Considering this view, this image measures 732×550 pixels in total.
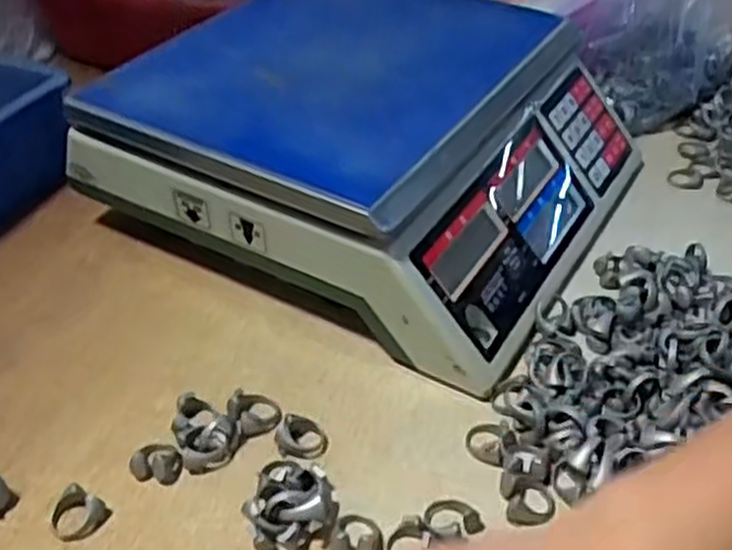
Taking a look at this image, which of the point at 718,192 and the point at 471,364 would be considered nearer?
the point at 471,364

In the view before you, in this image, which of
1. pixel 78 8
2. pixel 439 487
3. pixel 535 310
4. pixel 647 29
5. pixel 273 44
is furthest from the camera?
pixel 647 29

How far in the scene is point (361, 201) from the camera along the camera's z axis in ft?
1.355

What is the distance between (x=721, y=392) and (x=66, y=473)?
0.338m

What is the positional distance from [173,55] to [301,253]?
0.546 ft

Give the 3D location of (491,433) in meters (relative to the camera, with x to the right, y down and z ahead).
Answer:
(0.066, 0.083, 0.425)

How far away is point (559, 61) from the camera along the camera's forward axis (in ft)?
1.916

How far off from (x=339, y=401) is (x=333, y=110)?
17.1 centimetres

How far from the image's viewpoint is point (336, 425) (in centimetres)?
43.0

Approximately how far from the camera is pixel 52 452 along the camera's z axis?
41.6 cm

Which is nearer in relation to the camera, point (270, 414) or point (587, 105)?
point (270, 414)

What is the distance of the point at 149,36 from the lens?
0.649 m

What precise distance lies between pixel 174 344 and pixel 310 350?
80mm

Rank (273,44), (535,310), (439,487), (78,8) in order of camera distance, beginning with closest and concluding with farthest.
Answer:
(439,487)
(535,310)
(273,44)
(78,8)

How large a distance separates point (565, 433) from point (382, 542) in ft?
0.349

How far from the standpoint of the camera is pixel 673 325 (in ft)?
1.537

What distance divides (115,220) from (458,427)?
0.277 meters

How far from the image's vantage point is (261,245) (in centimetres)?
46.7

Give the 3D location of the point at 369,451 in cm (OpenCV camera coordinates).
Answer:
(0.2, 9.0, 41.5)

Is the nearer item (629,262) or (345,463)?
(345,463)

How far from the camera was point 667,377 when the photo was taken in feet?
1.440

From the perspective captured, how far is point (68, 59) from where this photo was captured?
755 millimetres

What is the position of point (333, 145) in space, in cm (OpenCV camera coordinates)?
(-1.8, -7.3, 45.6)
